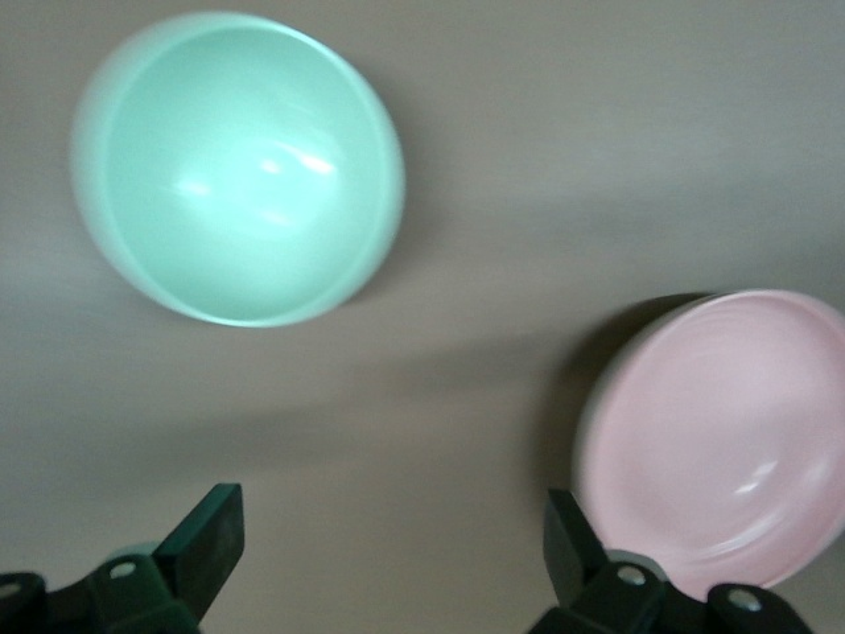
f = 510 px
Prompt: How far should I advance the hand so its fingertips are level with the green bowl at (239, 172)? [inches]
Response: 4.4 inches

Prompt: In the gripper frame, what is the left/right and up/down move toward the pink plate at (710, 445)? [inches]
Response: Right: 7.2 inches / down: 1.0 inches

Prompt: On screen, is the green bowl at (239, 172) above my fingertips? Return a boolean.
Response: True

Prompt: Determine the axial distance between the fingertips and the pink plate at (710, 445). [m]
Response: 0.144 meters

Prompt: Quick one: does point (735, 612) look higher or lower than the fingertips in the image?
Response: Lower

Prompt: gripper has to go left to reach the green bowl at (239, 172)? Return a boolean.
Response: True

